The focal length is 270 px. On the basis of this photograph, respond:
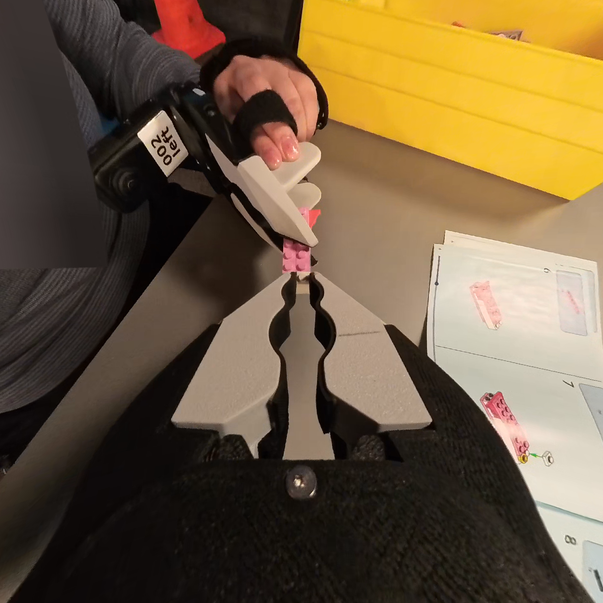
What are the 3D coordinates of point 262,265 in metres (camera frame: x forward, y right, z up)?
(0.240, -0.035, 0.033)

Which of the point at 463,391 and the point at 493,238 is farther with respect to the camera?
the point at 493,238

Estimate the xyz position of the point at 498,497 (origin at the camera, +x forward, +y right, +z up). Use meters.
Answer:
(0.052, 0.038, -0.038)

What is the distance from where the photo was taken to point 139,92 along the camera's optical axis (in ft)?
0.904

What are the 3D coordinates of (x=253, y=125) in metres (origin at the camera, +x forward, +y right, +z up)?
(0.159, -0.029, 0.106)

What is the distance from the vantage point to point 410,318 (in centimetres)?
21.7

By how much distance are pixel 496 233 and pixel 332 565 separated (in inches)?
10.98

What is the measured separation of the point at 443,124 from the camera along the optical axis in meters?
0.235

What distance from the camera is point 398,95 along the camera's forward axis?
230 mm

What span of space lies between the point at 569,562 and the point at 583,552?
11 mm

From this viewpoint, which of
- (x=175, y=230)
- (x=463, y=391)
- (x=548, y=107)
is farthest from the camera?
(x=175, y=230)

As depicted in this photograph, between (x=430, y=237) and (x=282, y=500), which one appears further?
(x=430, y=237)

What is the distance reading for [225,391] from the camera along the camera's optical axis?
0.238ft

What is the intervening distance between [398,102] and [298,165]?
0.144 metres

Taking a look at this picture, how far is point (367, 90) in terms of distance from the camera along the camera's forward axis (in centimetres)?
24.0

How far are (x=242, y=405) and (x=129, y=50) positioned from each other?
38.3 cm

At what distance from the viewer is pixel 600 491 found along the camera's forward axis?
0.155m

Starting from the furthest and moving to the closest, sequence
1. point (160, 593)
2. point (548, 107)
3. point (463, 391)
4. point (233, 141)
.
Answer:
1. point (548, 107)
2. point (233, 141)
3. point (463, 391)
4. point (160, 593)

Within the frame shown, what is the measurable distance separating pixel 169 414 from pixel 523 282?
0.890 ft

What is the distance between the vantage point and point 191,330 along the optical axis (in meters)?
0.224

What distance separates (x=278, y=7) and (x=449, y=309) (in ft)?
7.151

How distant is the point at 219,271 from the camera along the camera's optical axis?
240mm

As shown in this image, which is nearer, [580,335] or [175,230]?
[580,335]
